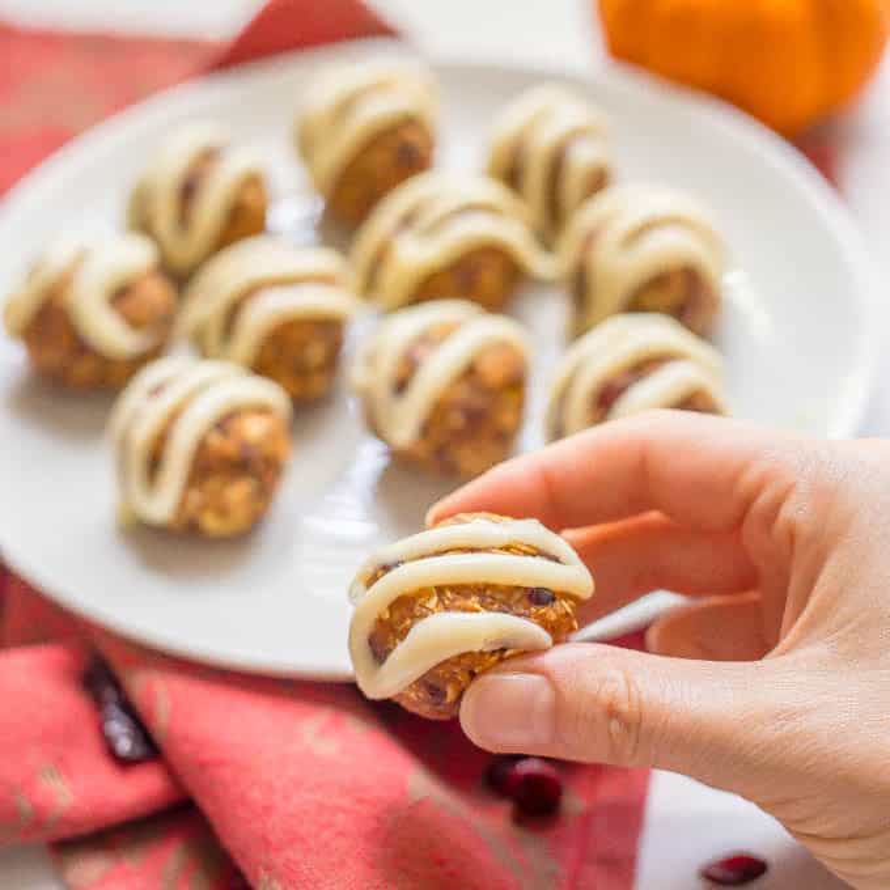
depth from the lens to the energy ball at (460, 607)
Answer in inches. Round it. 12
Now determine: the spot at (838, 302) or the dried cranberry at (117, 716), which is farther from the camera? spot at (838, 302)
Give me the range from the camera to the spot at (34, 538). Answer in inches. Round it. 16
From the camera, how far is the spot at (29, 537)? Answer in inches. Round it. 16
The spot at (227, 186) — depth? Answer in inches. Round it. 18
